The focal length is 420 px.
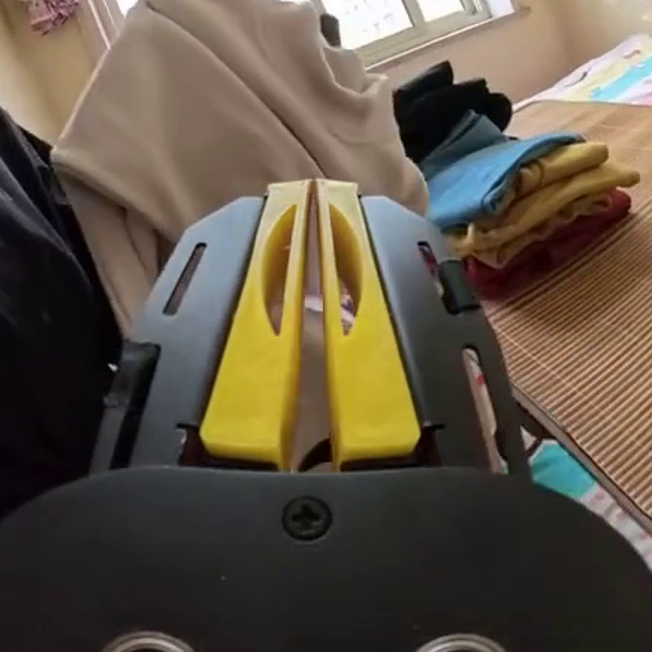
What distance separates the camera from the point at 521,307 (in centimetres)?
57.6

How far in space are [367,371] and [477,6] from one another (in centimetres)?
231.6

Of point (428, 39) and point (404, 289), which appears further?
point (428, 39)

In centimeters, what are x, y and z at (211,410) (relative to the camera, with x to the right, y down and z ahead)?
(-1.9, 1.5, 7.0)

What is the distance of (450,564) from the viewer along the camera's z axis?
0.05m

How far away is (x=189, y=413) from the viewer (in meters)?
0.07

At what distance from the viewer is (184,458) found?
65mm

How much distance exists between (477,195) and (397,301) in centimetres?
54.7

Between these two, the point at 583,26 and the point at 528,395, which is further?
the point at 583,26

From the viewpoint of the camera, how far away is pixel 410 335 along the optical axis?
8.0 cm

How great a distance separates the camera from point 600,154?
0.53m

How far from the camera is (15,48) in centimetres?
113.0

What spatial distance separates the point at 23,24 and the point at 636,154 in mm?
2143

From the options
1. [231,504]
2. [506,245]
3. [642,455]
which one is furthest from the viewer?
[506,245]

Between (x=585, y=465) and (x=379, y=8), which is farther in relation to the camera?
(x=379, y=8)

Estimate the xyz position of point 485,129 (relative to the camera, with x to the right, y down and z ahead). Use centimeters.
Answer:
(33.6, -38.3, 75.8)

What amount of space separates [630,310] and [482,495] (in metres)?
0.55

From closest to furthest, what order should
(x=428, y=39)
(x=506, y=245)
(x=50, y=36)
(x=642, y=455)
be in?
(x=642, y=455)
(x=506, y=245)
(x=50, y=36)
(x=428, y=39)

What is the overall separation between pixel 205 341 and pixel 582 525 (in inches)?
2.70

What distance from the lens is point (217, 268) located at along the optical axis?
0.291 feet

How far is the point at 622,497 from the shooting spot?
0.33m

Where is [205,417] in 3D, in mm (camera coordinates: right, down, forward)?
(-20, 16, 69)

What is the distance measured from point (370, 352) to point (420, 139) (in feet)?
2.67
